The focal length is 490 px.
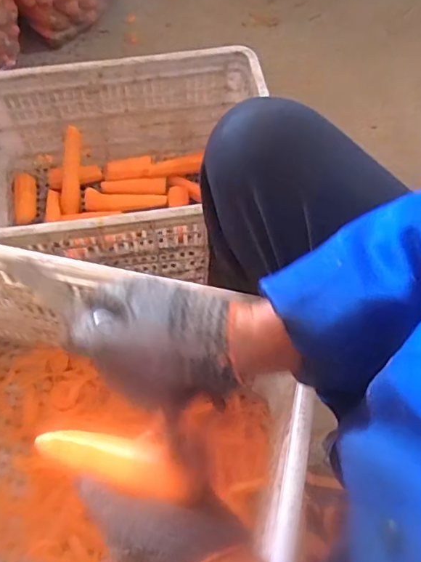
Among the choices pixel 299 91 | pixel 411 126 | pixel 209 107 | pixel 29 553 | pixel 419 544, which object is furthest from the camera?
pixel 299 91

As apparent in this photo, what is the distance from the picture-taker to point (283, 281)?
0.355m

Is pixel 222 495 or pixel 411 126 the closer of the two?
pixel 222 495

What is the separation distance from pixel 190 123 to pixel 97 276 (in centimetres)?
52.7

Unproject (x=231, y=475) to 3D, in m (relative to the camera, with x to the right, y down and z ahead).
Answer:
(0.032, 0.297, 0.736)

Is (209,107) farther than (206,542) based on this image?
Yes

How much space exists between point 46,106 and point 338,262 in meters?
0.784

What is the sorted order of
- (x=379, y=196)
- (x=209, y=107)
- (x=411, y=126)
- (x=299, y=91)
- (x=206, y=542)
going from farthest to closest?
(x=299, y=91) > (x=411, y=126) > (x=209, y=107) > (x=379, y=196) > (x=206, y=542)

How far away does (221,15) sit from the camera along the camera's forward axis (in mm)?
1388

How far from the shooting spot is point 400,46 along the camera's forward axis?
1.373 m

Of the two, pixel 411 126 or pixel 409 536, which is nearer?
pixel 409 536

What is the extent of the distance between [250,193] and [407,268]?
180mm

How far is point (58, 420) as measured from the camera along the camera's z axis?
829mm

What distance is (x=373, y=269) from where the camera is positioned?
0.341 metres

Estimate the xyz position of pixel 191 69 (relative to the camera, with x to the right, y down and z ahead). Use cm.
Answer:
(-3.7, -38.6, 92.3)

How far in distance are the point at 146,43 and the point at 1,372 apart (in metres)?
0.993

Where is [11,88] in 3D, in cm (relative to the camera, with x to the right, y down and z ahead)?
(-37.1, -35.5, 91.9)

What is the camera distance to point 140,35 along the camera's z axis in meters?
1.393

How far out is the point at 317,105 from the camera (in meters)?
1.486

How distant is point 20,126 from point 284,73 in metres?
0.815

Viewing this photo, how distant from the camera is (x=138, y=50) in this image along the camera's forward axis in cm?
140.8

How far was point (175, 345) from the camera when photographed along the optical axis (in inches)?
12.64

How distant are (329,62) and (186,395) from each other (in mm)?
1341
